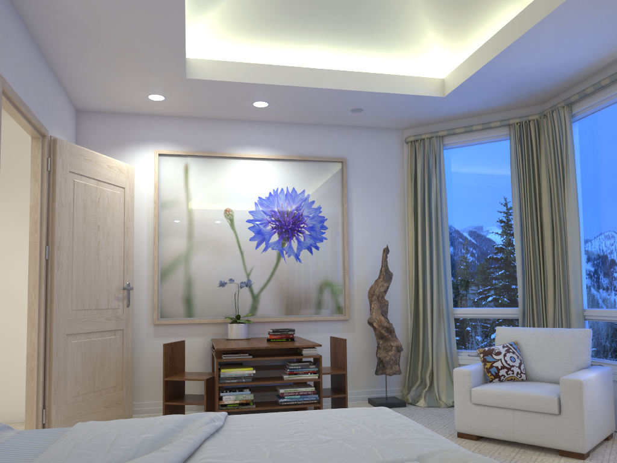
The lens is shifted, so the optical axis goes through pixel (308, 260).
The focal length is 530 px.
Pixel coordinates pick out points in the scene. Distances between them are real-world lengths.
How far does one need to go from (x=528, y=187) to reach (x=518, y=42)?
140cm

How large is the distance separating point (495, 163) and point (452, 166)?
1.25 ft

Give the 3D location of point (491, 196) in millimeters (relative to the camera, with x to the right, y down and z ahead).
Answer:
(1597, -553, 4660)

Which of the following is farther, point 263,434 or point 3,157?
point 3,157

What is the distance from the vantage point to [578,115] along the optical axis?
404 cm

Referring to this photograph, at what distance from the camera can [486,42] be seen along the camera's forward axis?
3.62m

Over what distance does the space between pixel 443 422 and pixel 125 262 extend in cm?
271

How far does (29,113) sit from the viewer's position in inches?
122

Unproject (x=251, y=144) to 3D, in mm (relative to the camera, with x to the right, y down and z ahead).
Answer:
(-502, -1015, 4706)

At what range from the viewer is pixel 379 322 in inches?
179

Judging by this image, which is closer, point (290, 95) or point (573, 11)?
point (573, 11)

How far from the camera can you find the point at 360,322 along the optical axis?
15.8 feet

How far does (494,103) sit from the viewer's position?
4.39m

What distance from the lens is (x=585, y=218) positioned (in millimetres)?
4043

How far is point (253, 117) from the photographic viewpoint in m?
4.64

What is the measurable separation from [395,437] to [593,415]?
2118 mm

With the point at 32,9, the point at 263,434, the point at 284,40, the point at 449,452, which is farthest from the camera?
the point at 284,40

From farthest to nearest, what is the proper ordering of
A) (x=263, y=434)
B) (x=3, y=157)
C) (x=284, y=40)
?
(x=3, y=157) > (x=284, y=40) > (x=263, y=434)

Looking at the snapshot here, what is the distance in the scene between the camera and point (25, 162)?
429 centimetres

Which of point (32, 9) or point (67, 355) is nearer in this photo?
point (32, 9)

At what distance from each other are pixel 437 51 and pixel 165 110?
88.3 inches

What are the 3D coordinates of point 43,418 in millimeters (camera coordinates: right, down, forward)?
(-1679, 1002, 3375)

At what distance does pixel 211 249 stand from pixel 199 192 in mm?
502
